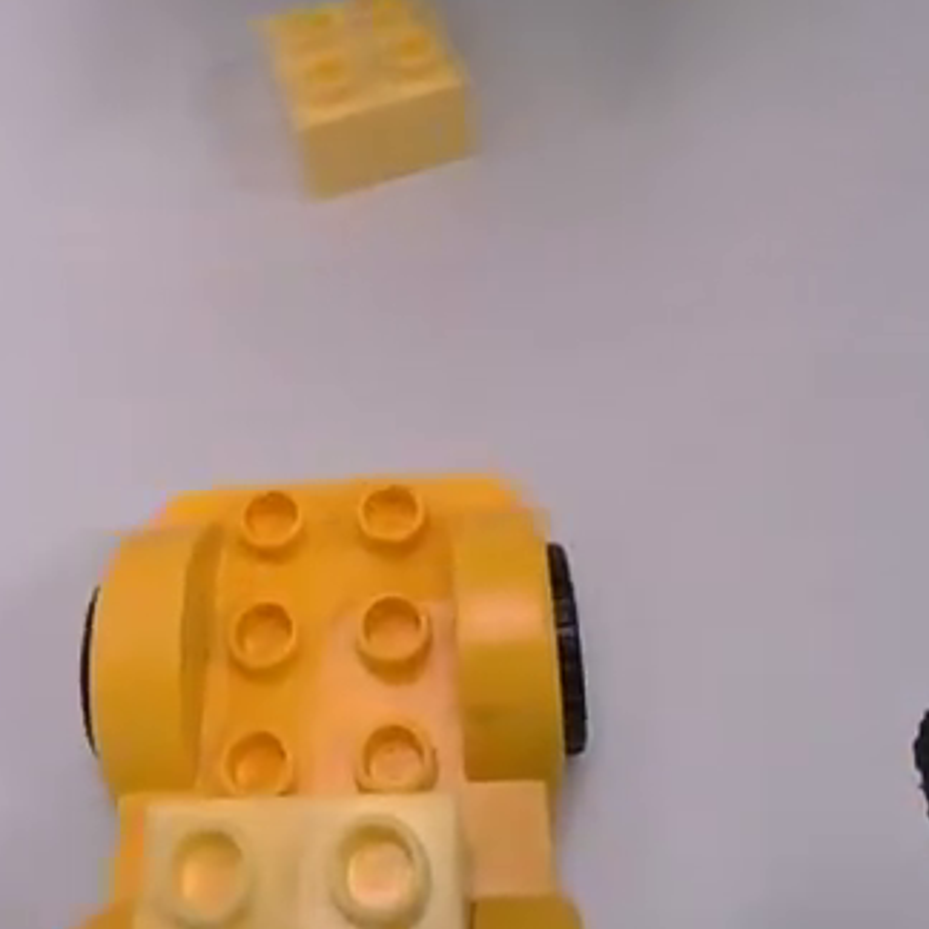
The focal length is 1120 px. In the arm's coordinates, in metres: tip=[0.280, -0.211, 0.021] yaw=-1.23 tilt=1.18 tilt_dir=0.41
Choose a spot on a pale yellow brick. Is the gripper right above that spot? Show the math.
Pale yellow brick: at (299, 893)
Where the gripper would land: (416, 805)
Gap right in the picture ≈ -0.012 m
Gap up in the picture ≈ -0.007 m
Picture right, in the arm's axes = (cos(yaw), sin(yaw)) = (cos(-1.23), sin(-1.23)) = (0.334, -0.942)
Picture up, in the arm's axes = (-sin(yaw), cos(yaw)) = (0.942, 0.334)
Move = gap right · picture right + gap up · picture up = -0.012 · (0.334, -0.942) + (-0.007) · (0.942, 0.334) = (-0.011, 0.009) m
New position = tip + move = (0.280, -0.211) + (-0.011, 0.009) = (0.269, -0.202) m
Distance to move = √((-0.011)² + 0.009²) = 0.014 m
Lined up (within 0.02 m)? 0.014 < 0.02, so yes
